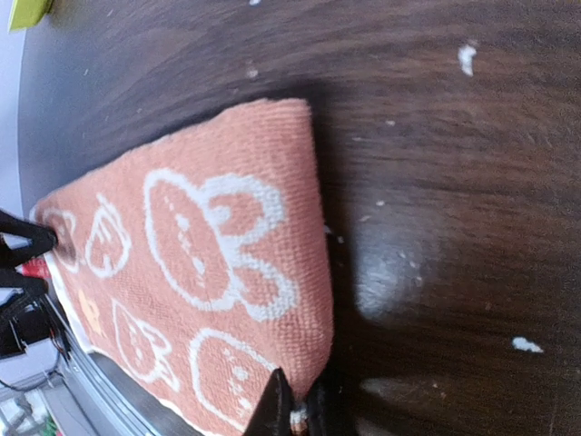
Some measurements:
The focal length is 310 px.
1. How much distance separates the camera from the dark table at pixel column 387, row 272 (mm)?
74 mm.
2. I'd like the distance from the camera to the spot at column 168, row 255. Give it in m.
0.11 m.
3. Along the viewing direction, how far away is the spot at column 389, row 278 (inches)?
3 in.
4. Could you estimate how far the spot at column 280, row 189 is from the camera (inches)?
3 in.
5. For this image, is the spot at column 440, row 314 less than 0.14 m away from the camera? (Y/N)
Y.
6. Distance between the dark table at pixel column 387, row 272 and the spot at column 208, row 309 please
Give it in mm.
63 mm.
